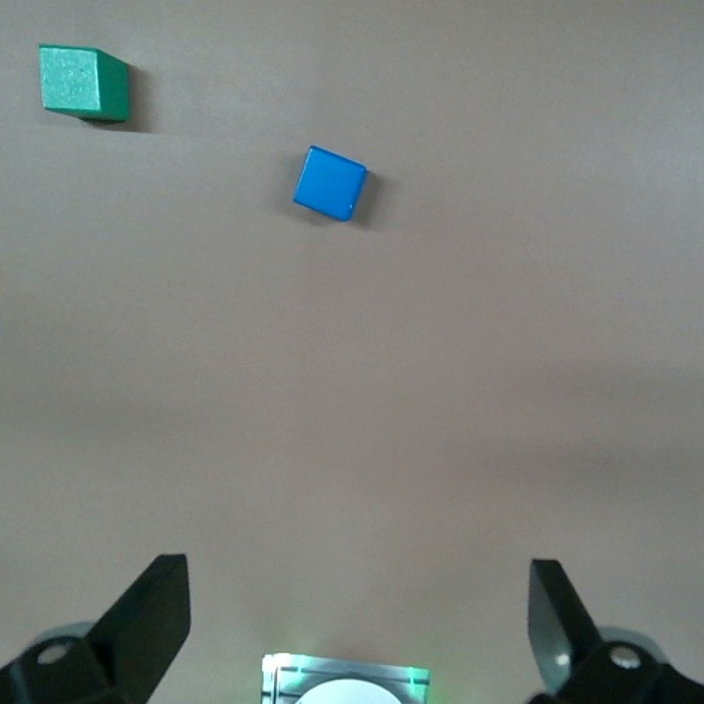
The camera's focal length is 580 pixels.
How far left or right of the fingertips is the blue cube near (331, 178)? -> 47 mm left
What distance along the pointing axis separates the jaws from the blue cube near (331, 178)? -> 350 mm
Camera frame question: should the TCP go up or down to point at the blue cube near (331, 178)? -> up
